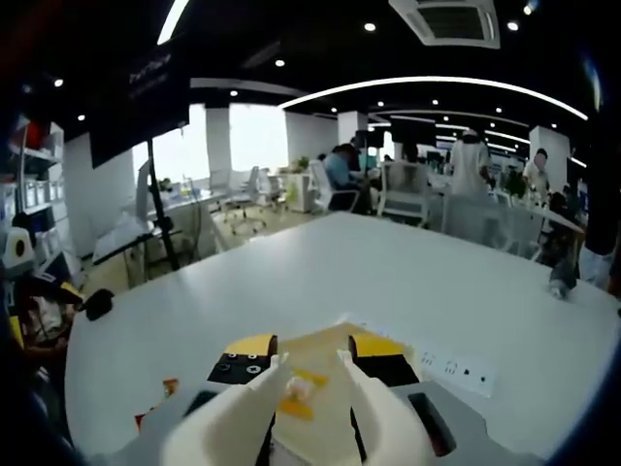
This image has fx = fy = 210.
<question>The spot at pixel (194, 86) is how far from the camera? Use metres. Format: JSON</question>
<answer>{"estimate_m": 2.611}</answer>
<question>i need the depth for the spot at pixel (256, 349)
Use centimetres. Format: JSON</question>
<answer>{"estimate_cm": 8.1}</answer>
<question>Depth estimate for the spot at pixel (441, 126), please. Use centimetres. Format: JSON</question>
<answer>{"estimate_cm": 464.5}</answer>
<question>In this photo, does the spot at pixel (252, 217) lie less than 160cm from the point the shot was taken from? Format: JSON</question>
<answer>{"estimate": false}</answer>
